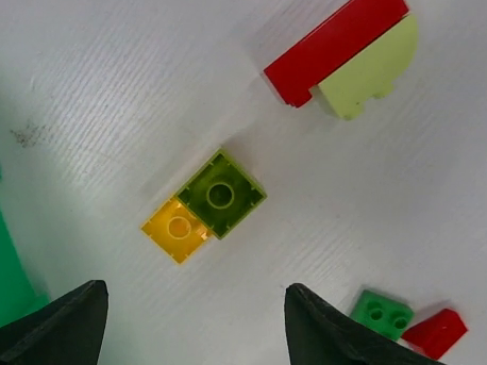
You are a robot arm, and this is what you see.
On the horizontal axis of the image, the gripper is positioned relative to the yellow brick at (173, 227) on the right.
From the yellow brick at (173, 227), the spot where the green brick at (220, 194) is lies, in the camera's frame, 0.024 meters right, 0.015 meters up and 0.025 meters back.
